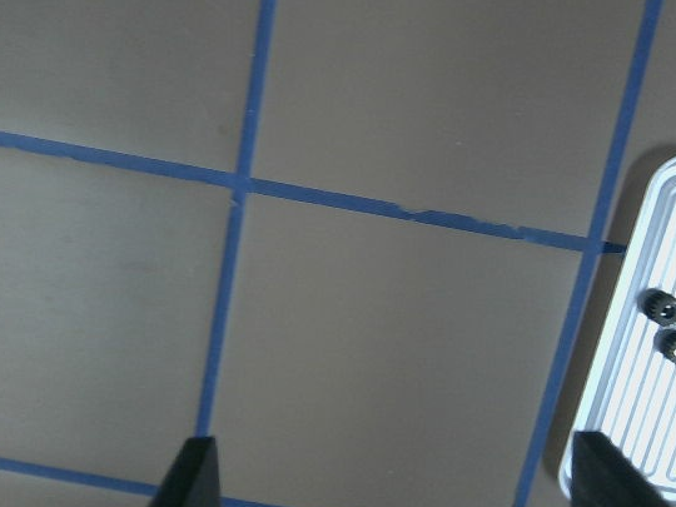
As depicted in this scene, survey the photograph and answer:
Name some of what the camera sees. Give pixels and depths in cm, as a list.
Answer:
- ribbed metal tray (609, 362): 40.3 cm

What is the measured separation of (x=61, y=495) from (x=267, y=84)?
34.2 cm

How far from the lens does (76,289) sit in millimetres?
407

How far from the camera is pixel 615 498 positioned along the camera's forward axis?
12.2 cm

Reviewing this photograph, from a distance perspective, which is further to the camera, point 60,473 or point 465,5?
point 60,473

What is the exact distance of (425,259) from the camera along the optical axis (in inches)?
15.41

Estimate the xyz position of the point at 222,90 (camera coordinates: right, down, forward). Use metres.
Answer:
(-0.074, -0.105, 0.371)

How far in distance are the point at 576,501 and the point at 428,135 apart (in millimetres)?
267

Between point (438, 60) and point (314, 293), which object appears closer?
point (438, 60)

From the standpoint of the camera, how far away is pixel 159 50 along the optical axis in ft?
1.203

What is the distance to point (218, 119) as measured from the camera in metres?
0.375

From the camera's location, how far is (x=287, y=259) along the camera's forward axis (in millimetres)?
396

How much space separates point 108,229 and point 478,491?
12.80 inches

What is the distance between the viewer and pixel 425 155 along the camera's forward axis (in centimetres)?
37.5

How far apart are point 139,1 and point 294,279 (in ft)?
0.667

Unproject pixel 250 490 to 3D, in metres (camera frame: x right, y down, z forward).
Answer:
(-0.065, 0.176, 0.439)

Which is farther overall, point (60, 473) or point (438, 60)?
point (60, 473)

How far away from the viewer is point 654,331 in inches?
15.58
